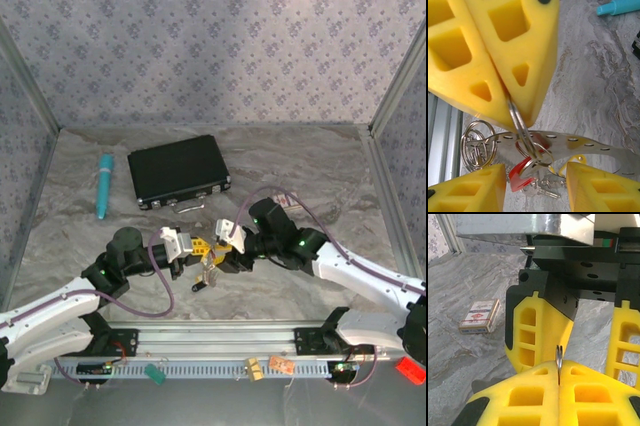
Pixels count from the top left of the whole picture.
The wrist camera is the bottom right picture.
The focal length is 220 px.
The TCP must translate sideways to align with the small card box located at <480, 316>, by 151 millimeters left.
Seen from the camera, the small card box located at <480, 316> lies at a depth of 443 millimeters.
